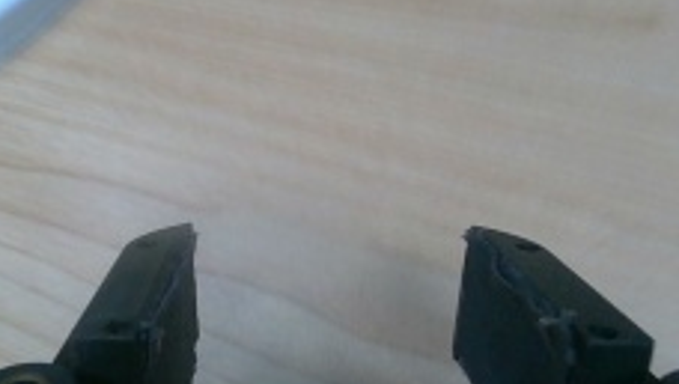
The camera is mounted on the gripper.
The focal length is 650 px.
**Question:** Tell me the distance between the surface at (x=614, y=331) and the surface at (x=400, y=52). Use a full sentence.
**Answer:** The real-world distance between the surface at (x=614, y=331) and the surface at (x=400, y=52) is approximately 5 inches.

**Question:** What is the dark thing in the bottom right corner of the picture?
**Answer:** It is one of the gripper's own black fingers.

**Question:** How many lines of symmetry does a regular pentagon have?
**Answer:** A regular pentagon has five lines of symmetry.

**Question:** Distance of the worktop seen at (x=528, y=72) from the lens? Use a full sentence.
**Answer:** The worktop seen at (x=528, y=72) is at a depth of 7 inches.

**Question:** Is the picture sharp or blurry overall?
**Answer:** Rather soft and blurry

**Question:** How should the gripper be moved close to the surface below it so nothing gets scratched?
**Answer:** Lower it slowly and stop before the fingertips press or drag on the wood.

